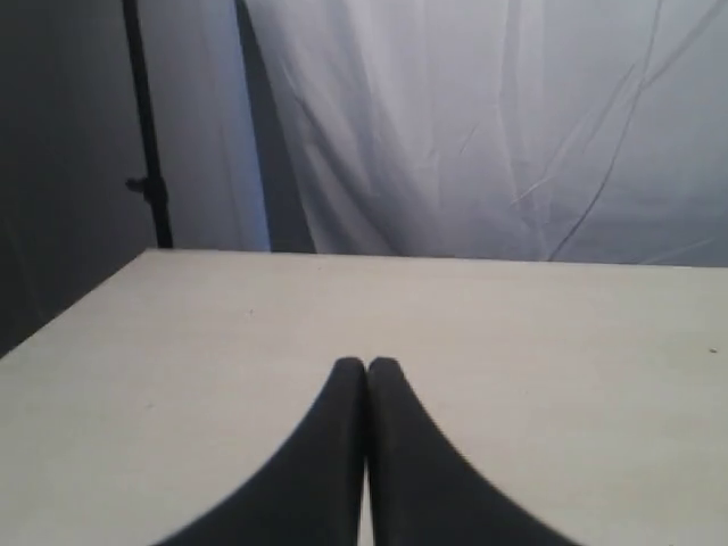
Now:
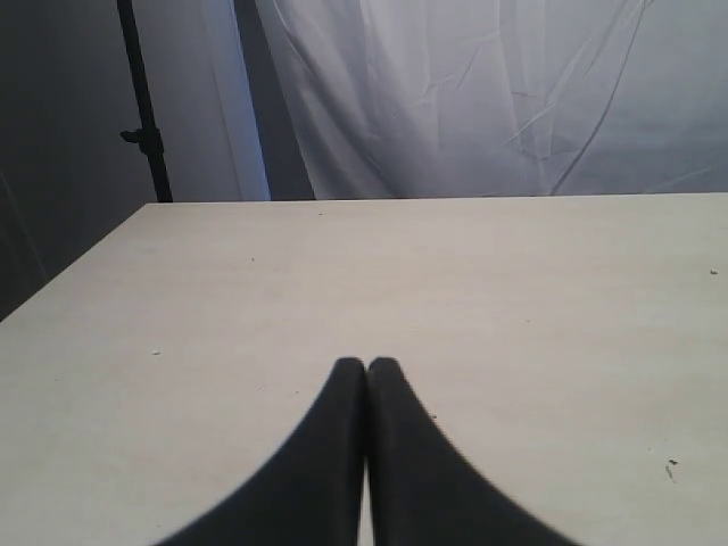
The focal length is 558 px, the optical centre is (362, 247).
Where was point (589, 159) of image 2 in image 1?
[587, 228]
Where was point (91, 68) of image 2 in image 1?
[102, 118]
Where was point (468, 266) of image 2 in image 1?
[465, 335]
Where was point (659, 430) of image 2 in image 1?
[657, 524]
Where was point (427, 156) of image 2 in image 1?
[427, 217]
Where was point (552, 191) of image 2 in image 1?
[551, 256]
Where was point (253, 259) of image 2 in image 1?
[249, 318]
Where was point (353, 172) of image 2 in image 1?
[353, 229]
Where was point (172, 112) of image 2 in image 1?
[178, 162]
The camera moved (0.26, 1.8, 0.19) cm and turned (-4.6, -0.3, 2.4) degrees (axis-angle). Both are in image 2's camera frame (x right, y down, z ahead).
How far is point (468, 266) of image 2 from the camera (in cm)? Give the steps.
Match in image 1: (465, 335)
Lens distortion: small
Without the rotation = (465, 335) rotated by (4.6, 0.3, -2.4) degrees = (470, 285)
Parallax in y = 285 - 266 = 19 px
Pixels from centre = 285 - 247 = 38 px
Depth = (focal length · move down - pixels from centre · move ahead) / parallax = (558 · 1.8 - 38 · 0.19) / 19 = (1004.4 - 7.22) / 19 = 997.18 / 19 = 52.5 cm
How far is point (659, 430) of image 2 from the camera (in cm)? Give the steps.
Match in image 1: (657, 524)
Lens distortion: small
Without the rotation = (657, 524) rotated by (4.6, 0.3, -2.4) degrees = (661, 459)
Parallax in y = 459 - 430 = 29 px
Pixels from centre = 459 - 247 = 212 px
Depth = (focal length · move down - pixels from centre · move ahead) / parallax = (558 · 1.8 - 212 · 0.19) / 29 = (1004.4 - 40.28) / 29 = 964.12 / 29 = 33.2 cm
